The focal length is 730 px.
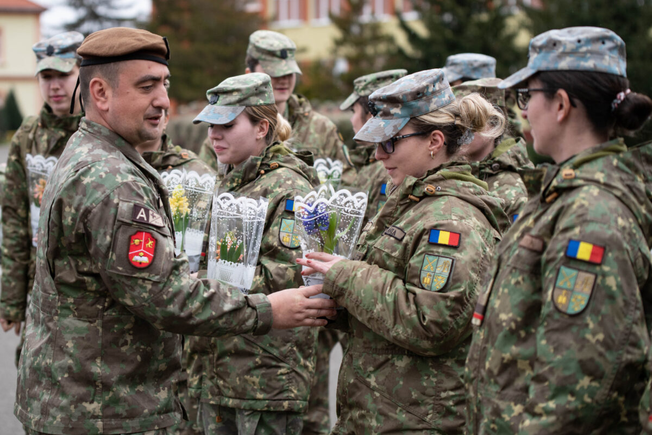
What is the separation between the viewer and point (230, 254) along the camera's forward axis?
376cm

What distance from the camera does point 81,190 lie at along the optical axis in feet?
9.78

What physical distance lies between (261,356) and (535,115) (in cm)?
230

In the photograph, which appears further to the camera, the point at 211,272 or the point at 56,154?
the point at 56,154

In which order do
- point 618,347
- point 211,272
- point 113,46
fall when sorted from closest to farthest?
point 618,347 → point 113,46 → point 211,272

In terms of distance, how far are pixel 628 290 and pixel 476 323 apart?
57cm

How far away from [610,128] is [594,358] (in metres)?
0.79

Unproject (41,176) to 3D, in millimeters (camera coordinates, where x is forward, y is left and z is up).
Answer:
(5492, 2152, 306)

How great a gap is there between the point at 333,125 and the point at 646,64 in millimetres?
10510

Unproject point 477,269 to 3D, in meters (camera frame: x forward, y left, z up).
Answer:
(3.07, -0.64, -0.22)

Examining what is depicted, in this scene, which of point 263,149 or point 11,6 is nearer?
point 263,149

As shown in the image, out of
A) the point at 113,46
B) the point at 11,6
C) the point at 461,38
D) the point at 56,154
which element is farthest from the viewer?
the point at 11,6

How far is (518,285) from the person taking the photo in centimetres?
246

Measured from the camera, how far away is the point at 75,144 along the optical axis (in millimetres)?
3217

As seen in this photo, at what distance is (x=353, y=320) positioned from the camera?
343 centimetres

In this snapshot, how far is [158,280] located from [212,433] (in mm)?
1673

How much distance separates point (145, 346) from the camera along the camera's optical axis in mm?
3184

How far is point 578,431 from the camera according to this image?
2.28 m

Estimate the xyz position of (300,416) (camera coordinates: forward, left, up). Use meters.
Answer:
(4.38, 0.15, -1.19)

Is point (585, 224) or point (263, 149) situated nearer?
point (585, 224)

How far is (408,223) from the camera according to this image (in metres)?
3.24

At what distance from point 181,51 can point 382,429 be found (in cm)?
3468

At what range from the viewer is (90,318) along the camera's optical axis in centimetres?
306
